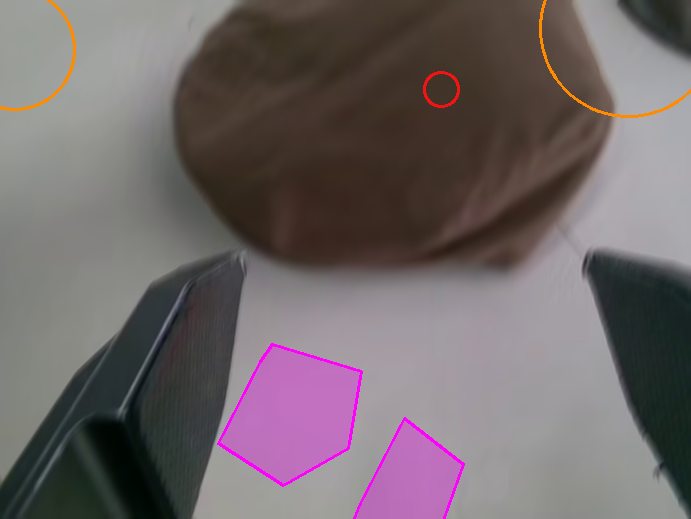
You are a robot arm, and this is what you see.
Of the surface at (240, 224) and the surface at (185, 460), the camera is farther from the surface at (240, 224).
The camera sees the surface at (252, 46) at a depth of 9.0 in.
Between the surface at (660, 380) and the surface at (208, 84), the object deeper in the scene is the surface at (208, 84).
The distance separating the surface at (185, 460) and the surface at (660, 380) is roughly 2.9 in.
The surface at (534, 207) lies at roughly 9.1 in from the camera.
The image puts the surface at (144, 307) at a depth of 2.9 in.
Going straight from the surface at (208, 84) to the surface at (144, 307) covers 7.4 in.
